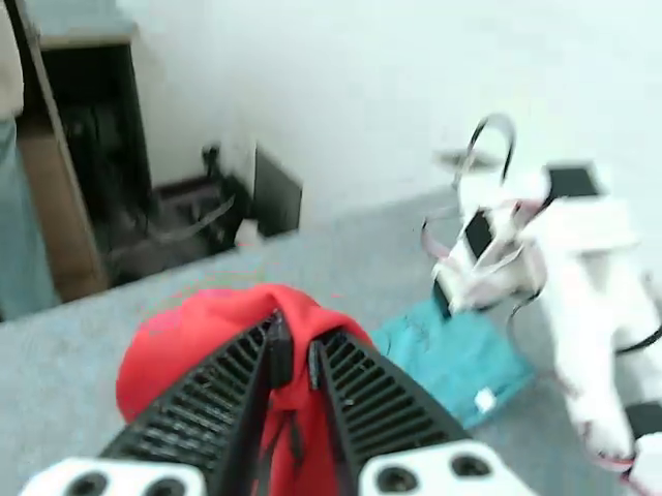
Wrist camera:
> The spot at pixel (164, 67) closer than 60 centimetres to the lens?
no
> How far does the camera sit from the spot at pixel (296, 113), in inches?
The spot at pixel (296, 113) sits about 50.7 inches away.
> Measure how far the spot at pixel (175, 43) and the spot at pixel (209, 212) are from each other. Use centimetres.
Looks like 56.0 centimetres.
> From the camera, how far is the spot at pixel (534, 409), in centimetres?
Somewhere near 53.0 centimetres.
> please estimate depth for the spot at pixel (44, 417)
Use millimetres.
That's 464 millimetres.
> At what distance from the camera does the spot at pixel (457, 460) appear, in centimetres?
The spot at pixel (457, 460) sits about 7.5 centimetres away.
